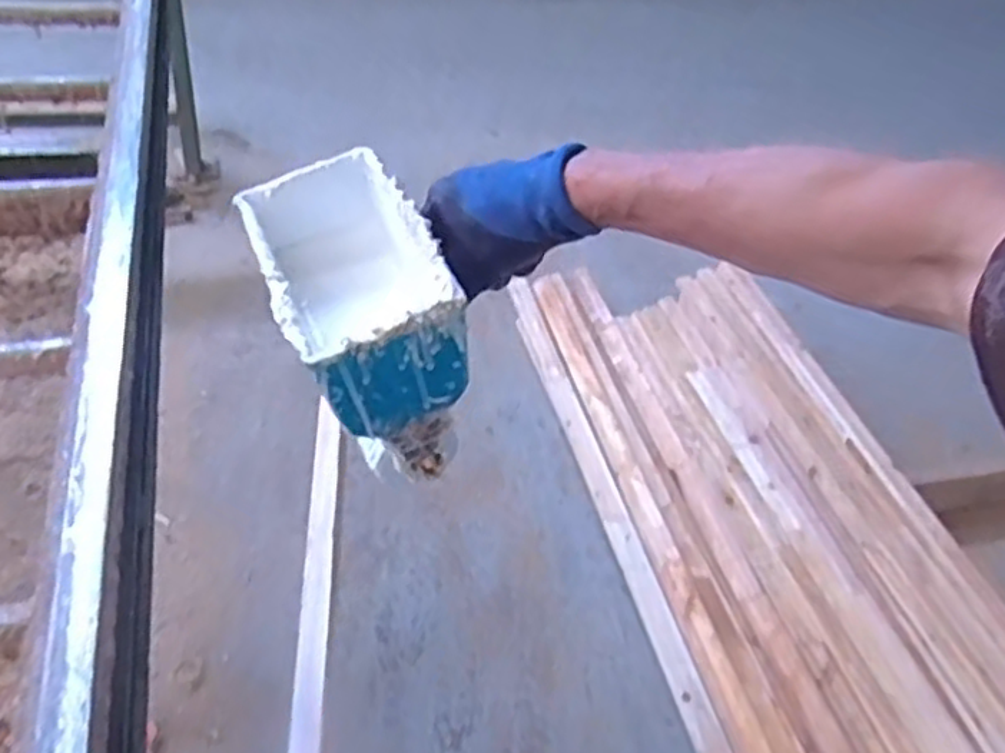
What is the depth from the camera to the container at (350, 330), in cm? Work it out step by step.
Edges: (283, 175), (438, 474)
Actual size parallel to the image plane ~ 22.7 cm
Size in the image = sqrt((438 - 283)**2 + (474 - 175)**2) = 337 px
Focal length ~ 850 px
Distance = focal length * actual size / size in the image = 850 * 22.7 / 337 = 57.3 cm
